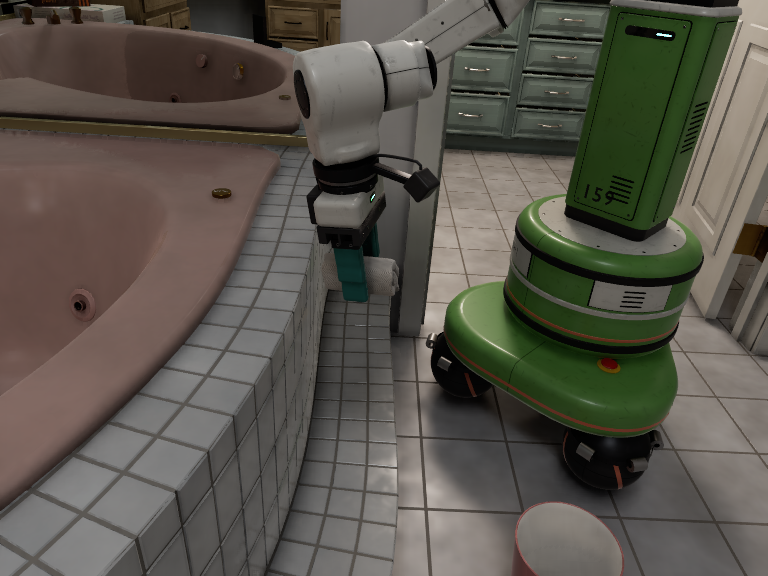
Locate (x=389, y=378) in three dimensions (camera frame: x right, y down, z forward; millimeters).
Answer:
(12, 194, 1247)

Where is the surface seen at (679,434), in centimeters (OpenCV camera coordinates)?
(73.1, 36.2, 144.2)

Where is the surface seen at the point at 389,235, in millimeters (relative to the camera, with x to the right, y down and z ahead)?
(15, -142, 1580)

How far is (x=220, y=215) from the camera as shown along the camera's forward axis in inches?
40.18

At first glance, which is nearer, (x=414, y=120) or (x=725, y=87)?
(x=414, y=120)

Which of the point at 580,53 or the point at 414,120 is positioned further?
the point at 580,53

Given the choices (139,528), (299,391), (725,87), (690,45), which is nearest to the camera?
(139,528)

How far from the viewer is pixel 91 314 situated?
48.33 inches

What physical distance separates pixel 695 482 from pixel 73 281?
1432 mm

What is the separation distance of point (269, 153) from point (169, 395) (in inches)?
31.39

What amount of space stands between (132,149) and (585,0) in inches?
98.82

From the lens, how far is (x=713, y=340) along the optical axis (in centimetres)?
181.4

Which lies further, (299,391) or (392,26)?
(392,26)

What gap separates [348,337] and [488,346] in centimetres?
32.5

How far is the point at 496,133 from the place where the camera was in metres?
3.227

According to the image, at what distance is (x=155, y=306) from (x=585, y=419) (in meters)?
0.833

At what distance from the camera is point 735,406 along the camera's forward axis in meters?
1.547

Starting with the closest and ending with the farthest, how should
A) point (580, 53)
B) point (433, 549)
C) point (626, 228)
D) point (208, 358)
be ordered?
point (208, 358), point (433, 549), point (626, 228), point (580, 53)

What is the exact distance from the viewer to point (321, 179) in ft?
1.957

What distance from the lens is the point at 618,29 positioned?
3.553 ft

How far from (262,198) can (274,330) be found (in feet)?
1.495

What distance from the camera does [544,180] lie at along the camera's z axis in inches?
118.06

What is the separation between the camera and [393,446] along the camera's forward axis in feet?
3.541
